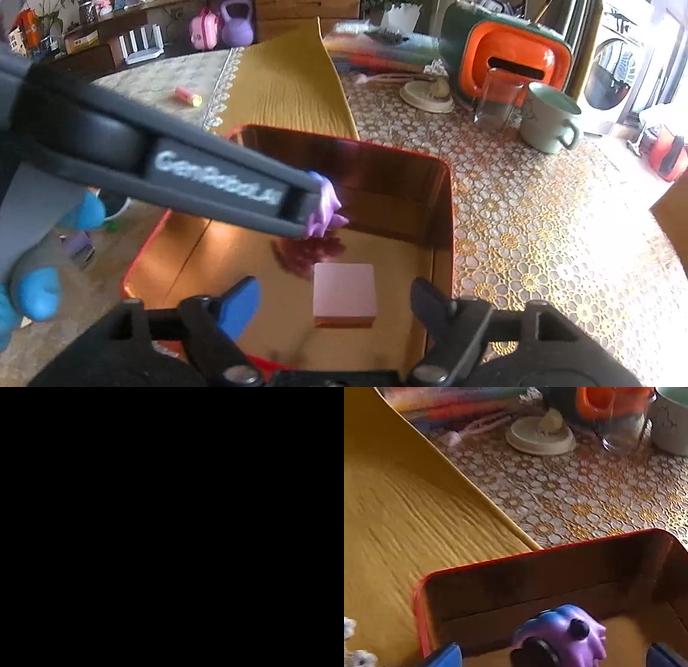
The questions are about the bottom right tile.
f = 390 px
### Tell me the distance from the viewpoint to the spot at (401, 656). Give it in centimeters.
From the lens, the spot at (401, 656) is about 25.6 cm away.

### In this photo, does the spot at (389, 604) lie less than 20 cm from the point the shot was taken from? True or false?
false

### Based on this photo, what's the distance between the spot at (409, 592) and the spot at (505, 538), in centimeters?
A string stretched from the spot at (409, 592) to the spot at (505, 538) would measure 9.7 cm.

